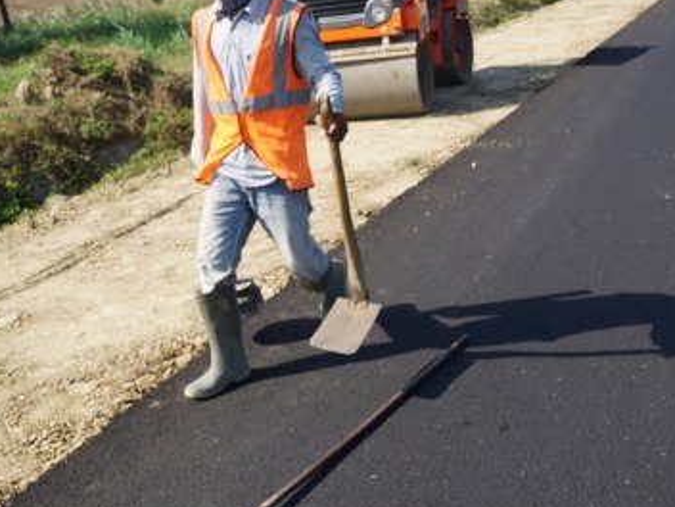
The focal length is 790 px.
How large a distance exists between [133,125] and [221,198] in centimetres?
527

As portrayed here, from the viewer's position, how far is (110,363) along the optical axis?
4011 millimetres

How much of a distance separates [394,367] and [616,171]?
131 inches

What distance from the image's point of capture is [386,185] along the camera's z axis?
21.2 ft

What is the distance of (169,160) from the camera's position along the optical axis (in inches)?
309

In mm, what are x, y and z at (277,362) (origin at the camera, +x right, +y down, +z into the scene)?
(-292, 525, 3852)

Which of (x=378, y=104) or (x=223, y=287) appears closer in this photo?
(x=223, y=287)

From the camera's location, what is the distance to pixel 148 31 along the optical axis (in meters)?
14.7

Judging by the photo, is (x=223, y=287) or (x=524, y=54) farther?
(x=524, y=54)

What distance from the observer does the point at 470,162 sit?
6.79 meters

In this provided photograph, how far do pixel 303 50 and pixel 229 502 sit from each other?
1.86 m

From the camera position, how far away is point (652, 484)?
272cm

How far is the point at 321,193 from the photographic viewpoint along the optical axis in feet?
21.0

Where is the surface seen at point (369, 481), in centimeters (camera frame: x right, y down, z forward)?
(12, 83, 290)

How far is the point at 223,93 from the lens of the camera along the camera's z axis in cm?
342

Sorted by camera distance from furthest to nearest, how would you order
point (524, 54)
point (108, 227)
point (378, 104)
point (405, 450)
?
point (524, 54)
point (378, 104)
point (108, 227)
point (405, 450)

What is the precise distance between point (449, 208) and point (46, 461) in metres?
3.36

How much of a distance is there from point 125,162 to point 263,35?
197 inches

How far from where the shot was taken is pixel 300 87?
3.43 metres

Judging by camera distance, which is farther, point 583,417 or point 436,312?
point 436,312

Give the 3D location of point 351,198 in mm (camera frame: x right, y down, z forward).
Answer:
(114, -430, 6174)

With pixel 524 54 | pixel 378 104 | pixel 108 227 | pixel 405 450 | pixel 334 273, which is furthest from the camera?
pixel 524 54

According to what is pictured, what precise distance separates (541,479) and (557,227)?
2.62 metres
